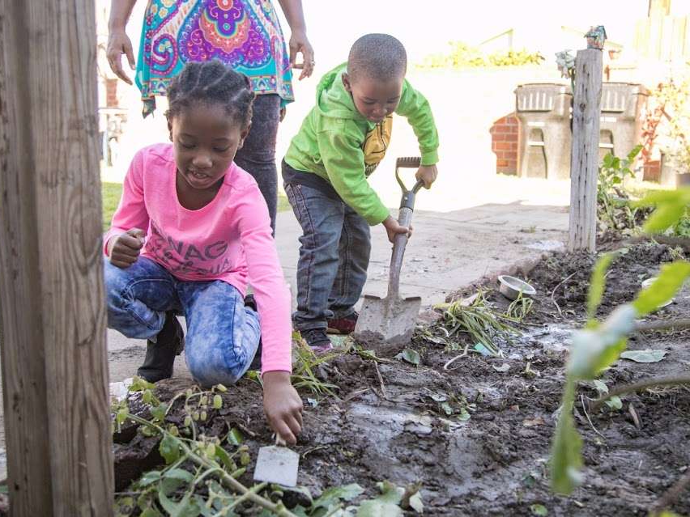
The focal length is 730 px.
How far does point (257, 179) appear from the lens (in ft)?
8.86

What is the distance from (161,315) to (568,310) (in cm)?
188

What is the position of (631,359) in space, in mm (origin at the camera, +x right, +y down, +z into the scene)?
(990, 350, 2505)

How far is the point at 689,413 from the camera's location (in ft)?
6.57

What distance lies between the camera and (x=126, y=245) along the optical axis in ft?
6.28

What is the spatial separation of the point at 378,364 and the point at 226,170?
824mm

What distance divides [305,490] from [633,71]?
32.4 feet

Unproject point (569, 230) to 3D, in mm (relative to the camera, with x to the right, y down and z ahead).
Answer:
(1340, -164, 4329)

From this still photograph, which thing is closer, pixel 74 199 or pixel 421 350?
pixel 74 199

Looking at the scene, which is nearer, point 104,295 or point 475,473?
point 104,295

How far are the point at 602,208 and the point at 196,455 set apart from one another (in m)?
4.33

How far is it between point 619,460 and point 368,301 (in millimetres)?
1259

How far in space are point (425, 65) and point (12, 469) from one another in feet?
37.8

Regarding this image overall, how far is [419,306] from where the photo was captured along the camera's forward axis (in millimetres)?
2778

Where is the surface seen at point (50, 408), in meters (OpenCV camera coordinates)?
(-0.47, 0.24, 1.17)

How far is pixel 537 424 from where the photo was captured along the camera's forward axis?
1983mm

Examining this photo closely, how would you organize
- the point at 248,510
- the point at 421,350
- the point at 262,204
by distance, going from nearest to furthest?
the point at 248,510, the point at 262,204, the point at 421,350

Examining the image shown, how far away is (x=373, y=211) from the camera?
2715 mm

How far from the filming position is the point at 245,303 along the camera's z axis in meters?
2.40

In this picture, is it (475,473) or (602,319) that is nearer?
(475,473)

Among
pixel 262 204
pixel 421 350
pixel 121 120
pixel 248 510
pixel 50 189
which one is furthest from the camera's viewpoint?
pixel 121 120

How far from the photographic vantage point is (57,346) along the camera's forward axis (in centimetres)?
115

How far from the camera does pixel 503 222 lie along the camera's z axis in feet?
19.9
